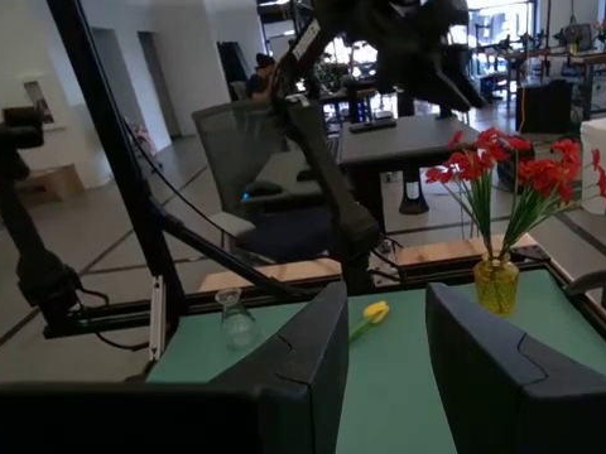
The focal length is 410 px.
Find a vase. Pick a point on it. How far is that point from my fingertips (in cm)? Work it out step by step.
Where the fingertips would meet: pixel (390, 298), depth ≈ 10.9 cm
Vase: pixel (494, 271), depth ≈ 68.2 cm
Ahead = object depth - fingertip depth = 68.2 - 10.9 = 57.3 cm
Right of the fingertips ≈ 22.8 cm
Down from the fingertips ≈ 5.4 cm
Total distance = √(ahead² + right² + down²) = √(57.3² + 22.8² + 5.4²) = 61.9 cm
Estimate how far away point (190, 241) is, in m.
0.75
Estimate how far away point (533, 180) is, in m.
0.60
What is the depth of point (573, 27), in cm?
458.2
